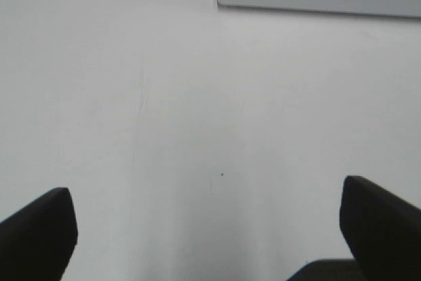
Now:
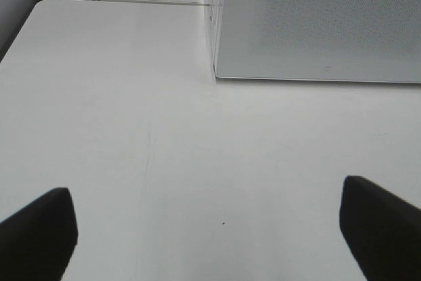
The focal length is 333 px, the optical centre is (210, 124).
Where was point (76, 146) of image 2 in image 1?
[59, 84]
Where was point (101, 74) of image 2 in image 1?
out of view
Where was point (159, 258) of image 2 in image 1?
[154, 210]
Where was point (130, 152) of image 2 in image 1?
[120, 93]
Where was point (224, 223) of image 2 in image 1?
[221, 174]
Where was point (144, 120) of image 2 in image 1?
[136, 55]
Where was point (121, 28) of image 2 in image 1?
out of view
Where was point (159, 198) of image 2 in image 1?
[153, 145]
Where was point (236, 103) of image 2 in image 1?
[241, 37]
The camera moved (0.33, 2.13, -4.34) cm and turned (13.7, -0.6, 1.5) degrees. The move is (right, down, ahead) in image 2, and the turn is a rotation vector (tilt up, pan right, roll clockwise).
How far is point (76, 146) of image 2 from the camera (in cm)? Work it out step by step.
Match in image 1: (59, 84)
Lens distortion: small
Corrected for the turn = (59, 84) rotated by (-13.7, 0.6, -1.5) degrees = (63, 168)
Parallax in y = 168 - 146 = 22 px
Pixels from centre = 168 - 124 = 44 px
Depth = (focal length · move down - pixels from centre · move ahead) / parallax = (333 · 2.13 - 44 · (-4.34)) / 22 = (709.29 - (-190.96)) / 22 = 900.25 / 22 = 40.9 cm
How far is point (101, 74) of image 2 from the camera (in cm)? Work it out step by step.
Match in image 1: out of view, so can't triangulate
Depth ≈ 49.9 cm
